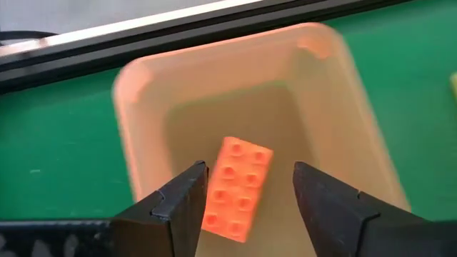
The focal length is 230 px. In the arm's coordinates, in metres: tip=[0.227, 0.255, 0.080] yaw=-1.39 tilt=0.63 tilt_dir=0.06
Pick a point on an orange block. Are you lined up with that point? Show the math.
Orange block: pixel (240, 170)
Going straight down, the gripper lands at: (238, 179)
Gap right in the picture ≈ 0.002 m
Gap up in the picture ≈ 0.006 m
Picture right, in the arm's axes = (cos(yaw), sin(yaw)) = (cos(-1.39), sin(-1.39)) = (0.180, -0.984)
Picture up, in the arm's axes = (-sin(yaw), cos(yaw)) = (0.984, 0.180)
Move = gap right × picture right + gap up × picture up = 0.002 × (0.180, -0.984) + 0.006 × (0.984, 0.180) = (0.006, -0.001) m
Target = tip + move = (0.227, 0.255) + (0.006, -0.001) = (0.233, 0.254) m
Distance to move = √(0.006² + (-0.001)²) = 0.006 m
Lined up (within 0.02 m)? 0.006 < 0.02, so yes
